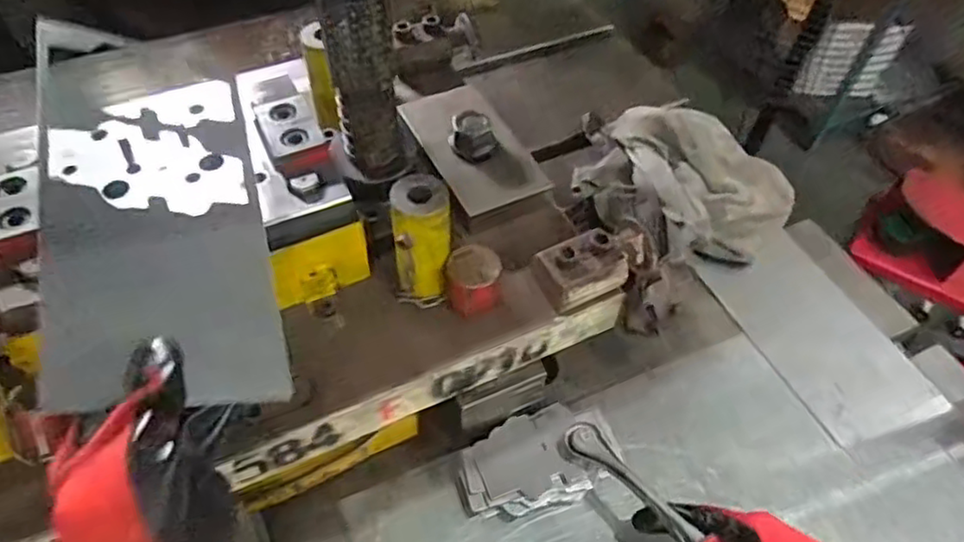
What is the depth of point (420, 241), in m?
0.464
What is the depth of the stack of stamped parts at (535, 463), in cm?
55.2
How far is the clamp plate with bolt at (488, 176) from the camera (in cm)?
58.1
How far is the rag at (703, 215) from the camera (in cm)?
72.7
